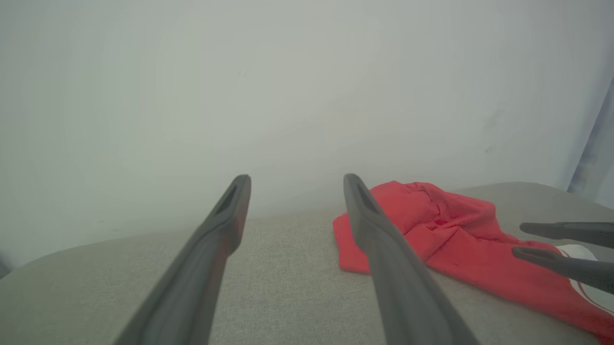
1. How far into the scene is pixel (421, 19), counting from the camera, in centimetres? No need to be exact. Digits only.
55
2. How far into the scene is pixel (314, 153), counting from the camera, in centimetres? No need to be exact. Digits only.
60
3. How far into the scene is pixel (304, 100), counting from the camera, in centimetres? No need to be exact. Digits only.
55
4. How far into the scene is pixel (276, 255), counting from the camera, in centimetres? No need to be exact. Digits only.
32
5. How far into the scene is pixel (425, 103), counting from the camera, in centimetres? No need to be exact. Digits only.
62
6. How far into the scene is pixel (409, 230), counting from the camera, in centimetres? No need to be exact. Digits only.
32
